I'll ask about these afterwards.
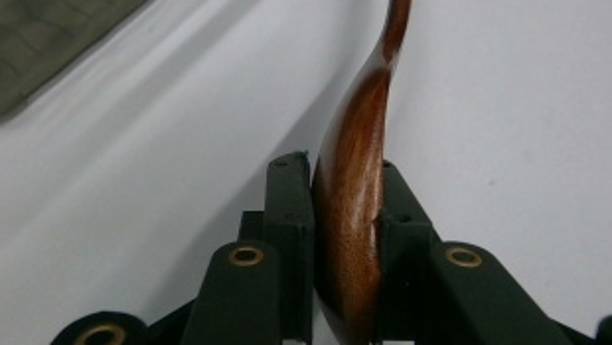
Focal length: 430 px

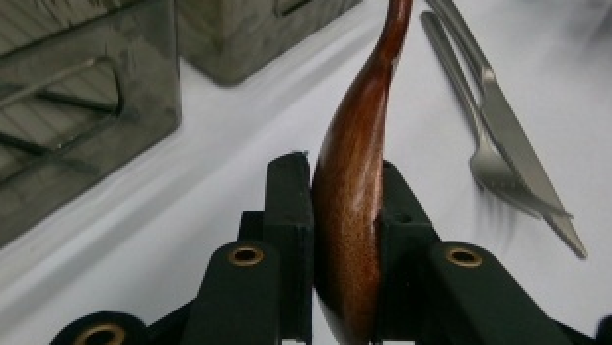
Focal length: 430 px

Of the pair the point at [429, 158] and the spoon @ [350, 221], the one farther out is the point at [429, 158].
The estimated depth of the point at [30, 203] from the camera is 6.4in.
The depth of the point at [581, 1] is 14.4in.
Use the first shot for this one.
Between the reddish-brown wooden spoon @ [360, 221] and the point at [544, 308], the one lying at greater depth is the point at [544, 308].
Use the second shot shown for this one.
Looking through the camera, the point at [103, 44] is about 5.7in away.
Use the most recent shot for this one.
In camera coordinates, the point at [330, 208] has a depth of 3.3in.
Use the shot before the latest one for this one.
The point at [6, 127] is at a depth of 5.2in.
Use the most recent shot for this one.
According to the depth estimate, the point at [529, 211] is 8.7in from the camera.
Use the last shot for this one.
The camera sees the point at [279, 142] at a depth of 8.7in.
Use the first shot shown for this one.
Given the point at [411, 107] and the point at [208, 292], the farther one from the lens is the point at [411, 107].
